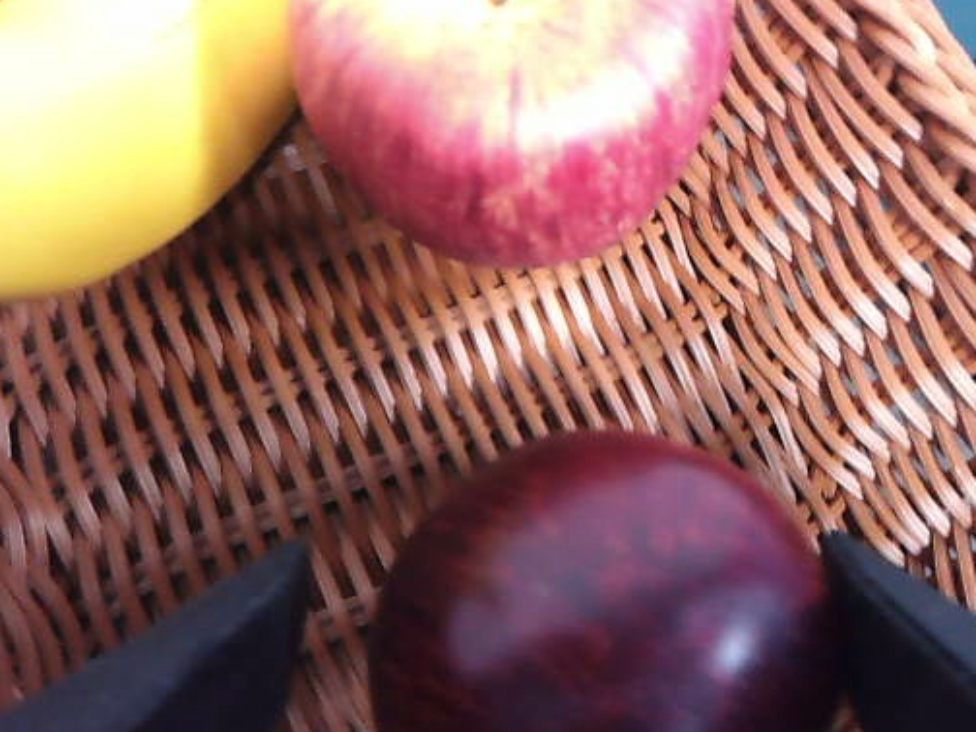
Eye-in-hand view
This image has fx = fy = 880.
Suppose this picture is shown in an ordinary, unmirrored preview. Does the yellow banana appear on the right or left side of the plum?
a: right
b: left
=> b
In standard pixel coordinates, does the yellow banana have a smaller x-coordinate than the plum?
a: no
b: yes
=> b
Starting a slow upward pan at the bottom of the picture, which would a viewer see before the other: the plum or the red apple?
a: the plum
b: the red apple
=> a
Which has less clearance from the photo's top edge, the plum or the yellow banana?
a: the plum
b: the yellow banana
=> b
